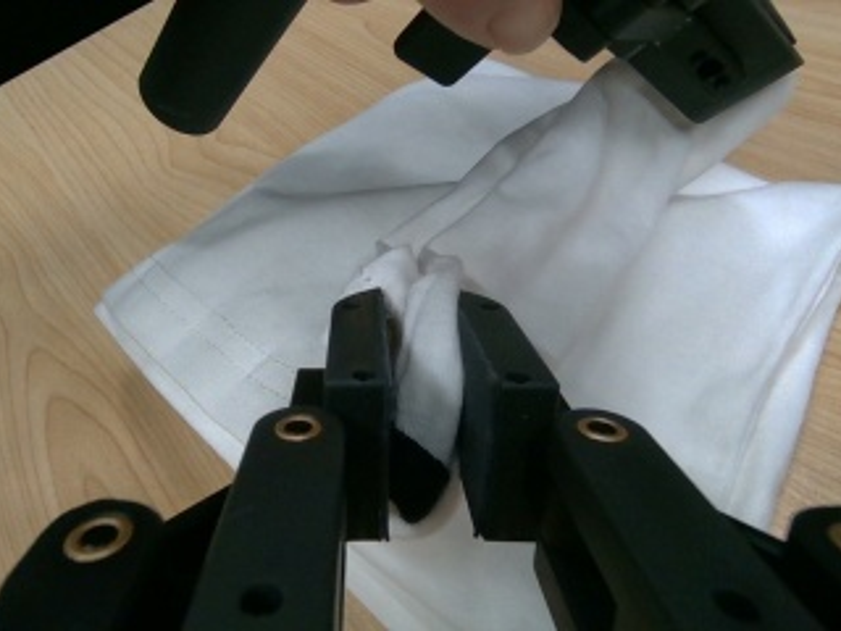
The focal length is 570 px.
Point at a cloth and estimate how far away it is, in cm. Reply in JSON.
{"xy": [513, 187], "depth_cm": 12.6}
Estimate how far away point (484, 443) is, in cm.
7.7
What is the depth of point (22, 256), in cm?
25.9
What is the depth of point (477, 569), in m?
0.12
